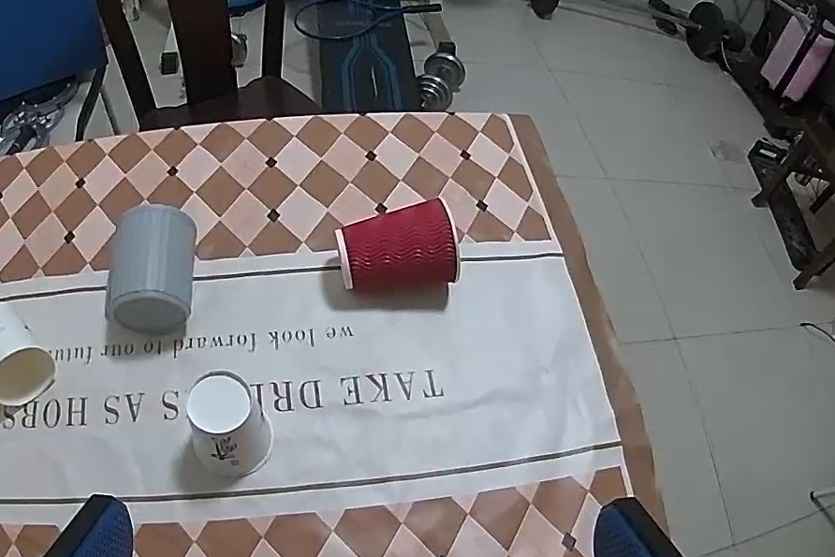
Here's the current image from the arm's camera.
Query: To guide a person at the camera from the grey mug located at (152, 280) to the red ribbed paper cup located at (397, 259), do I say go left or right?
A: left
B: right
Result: B
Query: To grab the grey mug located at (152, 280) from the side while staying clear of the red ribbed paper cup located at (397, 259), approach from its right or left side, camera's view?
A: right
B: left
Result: B
